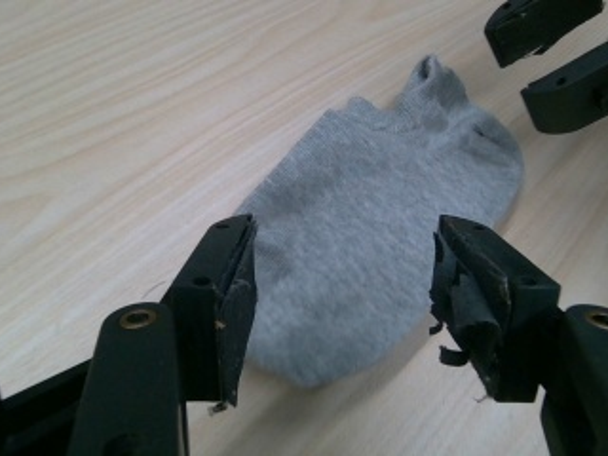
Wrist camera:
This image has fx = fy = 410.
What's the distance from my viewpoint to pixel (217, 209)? 6.6 in
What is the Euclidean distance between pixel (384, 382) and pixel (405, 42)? 7.6 in
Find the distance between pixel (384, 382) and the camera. 5.5 in
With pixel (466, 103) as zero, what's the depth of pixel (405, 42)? 1.4 in
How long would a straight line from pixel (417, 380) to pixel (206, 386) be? 3.6 in
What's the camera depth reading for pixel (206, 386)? 2.8 in
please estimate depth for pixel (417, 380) 5.6 in
